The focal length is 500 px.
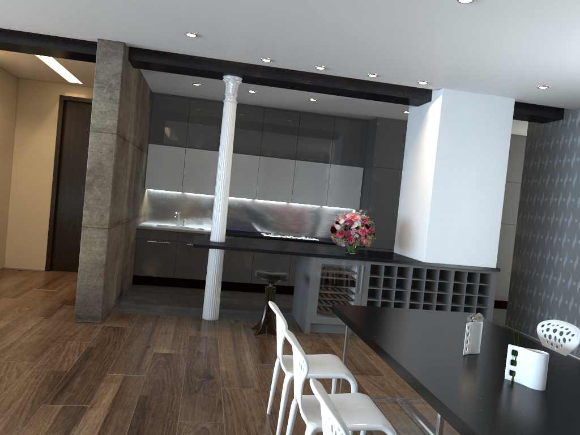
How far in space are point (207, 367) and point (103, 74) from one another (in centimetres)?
320

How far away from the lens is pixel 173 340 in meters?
5.05

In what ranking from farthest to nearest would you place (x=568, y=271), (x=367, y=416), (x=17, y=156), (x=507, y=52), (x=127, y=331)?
1. (x=17, y=156)
2. (x=568, y=271)
3. (x=127, y=331)
4. (x=507, y=52)
5. (x=367, y=416)

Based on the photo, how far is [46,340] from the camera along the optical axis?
15.3 ft

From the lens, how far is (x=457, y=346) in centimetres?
306

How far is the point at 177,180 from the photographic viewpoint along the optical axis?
806 centimetres

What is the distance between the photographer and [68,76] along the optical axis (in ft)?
25.3

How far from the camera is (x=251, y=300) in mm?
7344

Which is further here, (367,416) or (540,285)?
(540,285)

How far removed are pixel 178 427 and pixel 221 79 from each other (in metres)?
4.20

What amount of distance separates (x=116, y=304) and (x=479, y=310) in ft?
15.0

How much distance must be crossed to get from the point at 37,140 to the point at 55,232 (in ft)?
4.88

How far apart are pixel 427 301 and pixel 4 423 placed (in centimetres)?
467

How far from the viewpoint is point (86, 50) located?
5502 mm

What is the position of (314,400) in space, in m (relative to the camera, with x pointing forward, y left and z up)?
(2.76, -0.14, -1.01)

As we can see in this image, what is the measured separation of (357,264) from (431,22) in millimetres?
2872

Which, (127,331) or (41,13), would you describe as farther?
(127,331)

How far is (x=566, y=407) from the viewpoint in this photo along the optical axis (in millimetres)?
2204

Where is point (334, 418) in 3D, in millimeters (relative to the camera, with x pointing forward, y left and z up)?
(1699, -150, -681)

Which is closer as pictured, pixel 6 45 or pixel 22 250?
pixel 6 45

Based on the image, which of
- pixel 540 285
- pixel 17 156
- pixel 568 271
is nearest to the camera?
pixel 568 271

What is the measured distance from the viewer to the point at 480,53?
452 cm

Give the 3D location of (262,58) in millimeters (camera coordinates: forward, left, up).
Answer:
(5378, 294, 1701)
